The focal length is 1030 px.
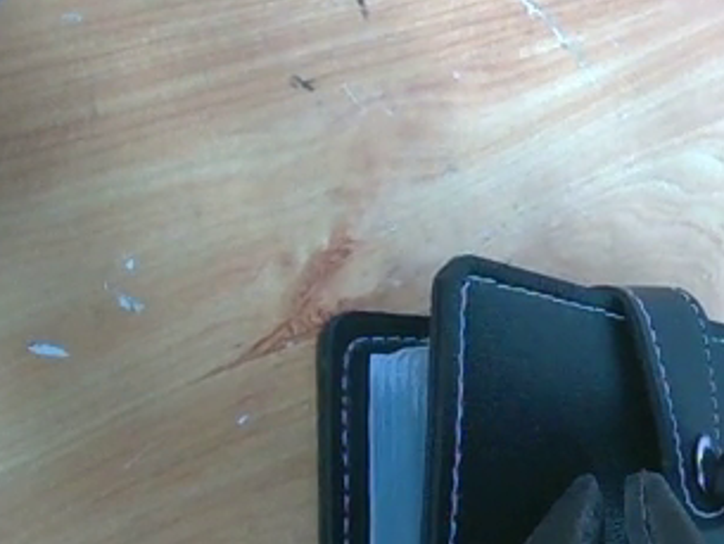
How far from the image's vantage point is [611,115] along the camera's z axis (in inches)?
7.61

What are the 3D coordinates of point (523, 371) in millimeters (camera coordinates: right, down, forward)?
(22, 14, 142)

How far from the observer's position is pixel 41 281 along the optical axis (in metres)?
0.129

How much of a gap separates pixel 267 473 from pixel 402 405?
2.0 centimetres

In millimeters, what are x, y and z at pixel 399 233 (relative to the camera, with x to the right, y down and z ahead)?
(6, -6, 160)

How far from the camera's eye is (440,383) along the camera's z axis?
135 mm

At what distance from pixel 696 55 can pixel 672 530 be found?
0.131 meters

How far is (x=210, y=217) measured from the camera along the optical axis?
0.143 meters

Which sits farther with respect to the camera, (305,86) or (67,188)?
(305,86)

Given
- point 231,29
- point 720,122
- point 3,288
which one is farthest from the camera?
point 720,122

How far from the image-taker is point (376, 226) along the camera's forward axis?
157mm

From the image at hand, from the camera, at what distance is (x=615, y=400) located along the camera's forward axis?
0.151 metres

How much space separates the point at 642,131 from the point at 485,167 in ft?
0.143

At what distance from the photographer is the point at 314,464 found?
14.6 centimetres

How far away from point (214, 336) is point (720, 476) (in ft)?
0.261

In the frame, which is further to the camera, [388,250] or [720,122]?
[720,122]

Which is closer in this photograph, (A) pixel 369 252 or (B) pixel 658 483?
(B) pixel 658 483

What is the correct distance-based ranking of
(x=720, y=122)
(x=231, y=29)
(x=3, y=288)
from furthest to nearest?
(x=720, y=122)
(x=231, y=29)
(x=3, y=288)

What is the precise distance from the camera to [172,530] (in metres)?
0.133

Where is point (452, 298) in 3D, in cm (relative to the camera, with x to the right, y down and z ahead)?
(1.2, 0.4, 13.8)

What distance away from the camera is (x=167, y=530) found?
13.2 centimetres

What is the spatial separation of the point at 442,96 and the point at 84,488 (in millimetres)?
81
